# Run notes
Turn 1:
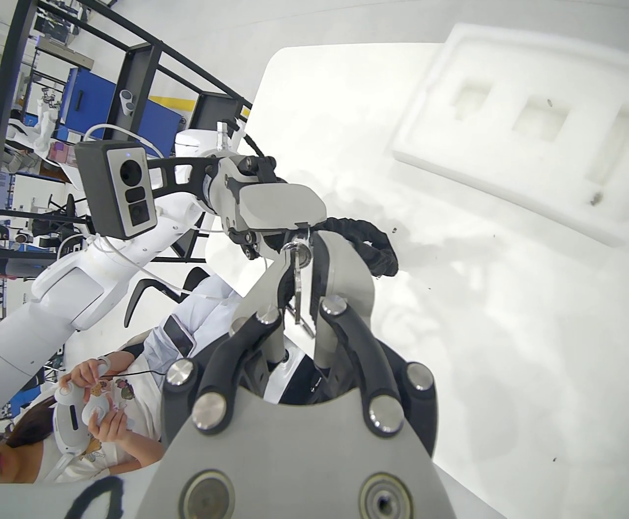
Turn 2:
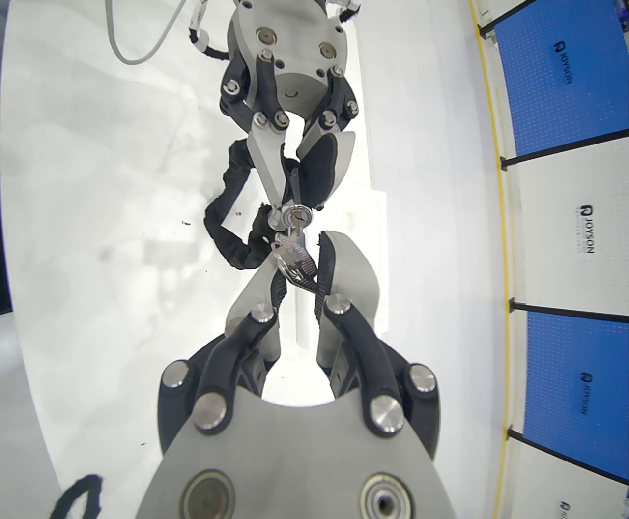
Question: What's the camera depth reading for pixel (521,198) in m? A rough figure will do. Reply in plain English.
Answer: Looks like 2.31 m.

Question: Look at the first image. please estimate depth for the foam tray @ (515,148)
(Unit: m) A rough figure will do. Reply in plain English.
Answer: That's 0.28 m.

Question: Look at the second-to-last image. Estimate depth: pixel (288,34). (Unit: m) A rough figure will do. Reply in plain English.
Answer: The depth is 1.39 m.

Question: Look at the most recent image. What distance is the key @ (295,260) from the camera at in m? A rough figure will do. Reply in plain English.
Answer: 0.11 m from the camera.

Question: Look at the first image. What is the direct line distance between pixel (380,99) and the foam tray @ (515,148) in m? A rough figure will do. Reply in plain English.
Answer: Straight line: 0.24 m.

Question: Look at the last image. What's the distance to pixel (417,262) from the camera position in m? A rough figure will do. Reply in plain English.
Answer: It's 1.60 m away.

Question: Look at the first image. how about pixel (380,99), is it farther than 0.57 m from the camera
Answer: No

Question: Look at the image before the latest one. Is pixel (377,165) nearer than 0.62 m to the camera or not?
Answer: Yes

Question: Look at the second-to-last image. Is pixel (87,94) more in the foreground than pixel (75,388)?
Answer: No

